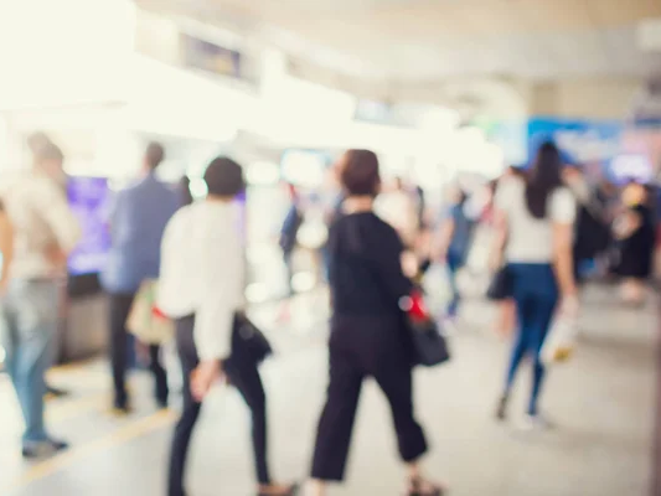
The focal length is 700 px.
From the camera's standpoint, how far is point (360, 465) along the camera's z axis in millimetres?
3608

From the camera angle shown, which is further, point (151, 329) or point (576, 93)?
point (576, 93)

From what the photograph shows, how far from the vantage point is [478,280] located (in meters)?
10.3

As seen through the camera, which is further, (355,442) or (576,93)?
(576,93)

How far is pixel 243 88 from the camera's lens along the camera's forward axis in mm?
7851

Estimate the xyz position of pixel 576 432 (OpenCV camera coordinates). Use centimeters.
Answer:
(146, 109, 418)

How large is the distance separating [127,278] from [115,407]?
0.83m

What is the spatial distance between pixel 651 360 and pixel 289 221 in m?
3.50

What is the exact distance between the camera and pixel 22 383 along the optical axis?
3.57 meters

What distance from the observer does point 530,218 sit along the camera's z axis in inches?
160

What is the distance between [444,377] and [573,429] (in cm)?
131

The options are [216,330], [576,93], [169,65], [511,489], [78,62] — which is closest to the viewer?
[216,330]

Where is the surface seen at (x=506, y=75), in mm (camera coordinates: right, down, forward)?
(3460, -3401, 13784)

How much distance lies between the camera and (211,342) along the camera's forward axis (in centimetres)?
264

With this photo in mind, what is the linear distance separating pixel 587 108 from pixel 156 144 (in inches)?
484

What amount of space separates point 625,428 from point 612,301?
5593mm

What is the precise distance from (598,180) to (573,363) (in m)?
8.23

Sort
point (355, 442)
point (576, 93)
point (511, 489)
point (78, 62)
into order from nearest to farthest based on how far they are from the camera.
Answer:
1. point (511, 489)
2. point (355, 442)
3. point (78, 62)
4. point (576, 93)

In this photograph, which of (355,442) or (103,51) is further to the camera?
(103,51)

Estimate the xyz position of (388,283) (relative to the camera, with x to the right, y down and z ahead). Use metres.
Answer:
(0.22, 0.14, 2.67)

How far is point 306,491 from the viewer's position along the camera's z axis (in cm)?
291

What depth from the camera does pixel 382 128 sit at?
39.8 feet

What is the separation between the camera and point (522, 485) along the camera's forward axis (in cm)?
336
